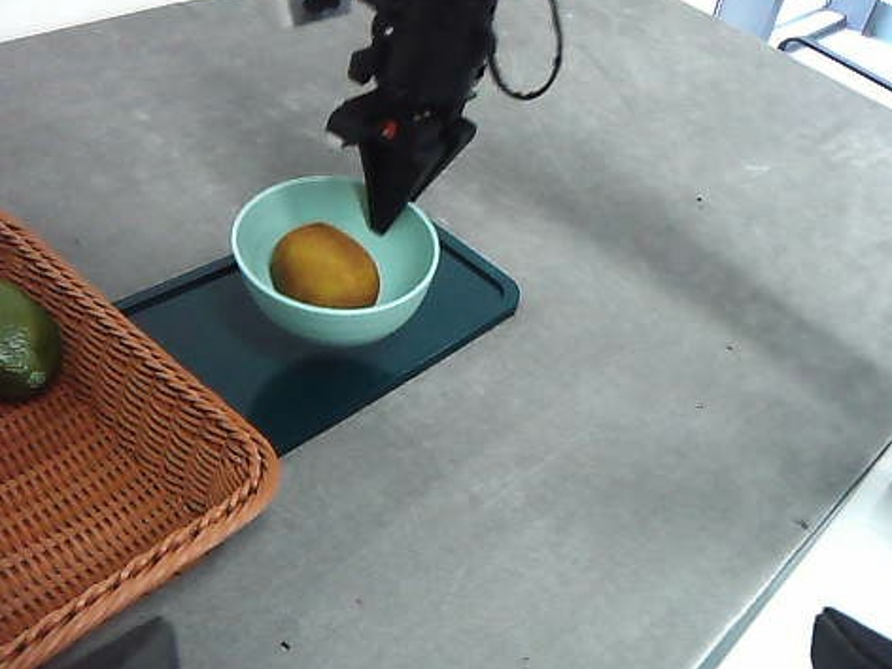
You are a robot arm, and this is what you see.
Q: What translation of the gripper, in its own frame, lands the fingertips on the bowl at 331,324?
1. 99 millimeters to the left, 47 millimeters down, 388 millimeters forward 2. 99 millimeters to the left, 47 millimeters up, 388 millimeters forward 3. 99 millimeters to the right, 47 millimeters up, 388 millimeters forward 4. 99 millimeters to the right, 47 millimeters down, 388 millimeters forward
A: 1
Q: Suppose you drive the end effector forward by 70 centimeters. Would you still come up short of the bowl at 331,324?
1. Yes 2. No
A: 2
